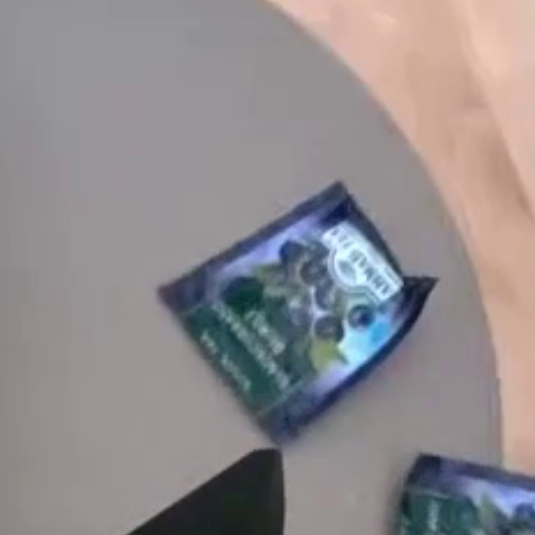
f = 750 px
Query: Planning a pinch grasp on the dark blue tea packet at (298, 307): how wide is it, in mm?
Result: Probably around 73 millimeters.
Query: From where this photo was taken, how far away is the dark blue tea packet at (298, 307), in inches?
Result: Its depth is about 9.8 inches.
